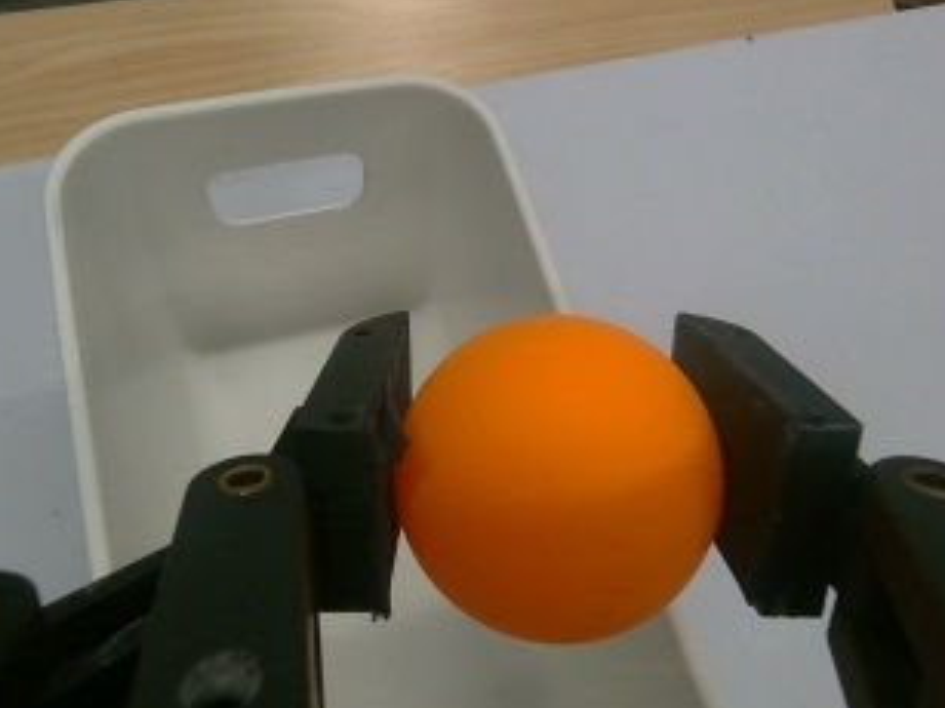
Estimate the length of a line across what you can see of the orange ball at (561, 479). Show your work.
Actual span ~ 4.1 cm
Endpoints: (407, 451), (719, 508)
Apparent span = sqrt((719 - 407)**2 + (508 - 451)**2) = 317 px
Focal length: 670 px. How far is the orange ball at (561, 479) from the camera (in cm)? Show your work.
Distance from the camera = focal length * actual span / apparent span = 670 * 4.1 / 317 = 8.7 cm
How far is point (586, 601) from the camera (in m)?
0.080
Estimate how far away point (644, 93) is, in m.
0.302
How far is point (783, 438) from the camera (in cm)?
7.6
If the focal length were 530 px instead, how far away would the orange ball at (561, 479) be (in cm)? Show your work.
Distance from the camera = focal length * actual span / apparent span = 530 * 4.1 / 317 = 6.9 cm
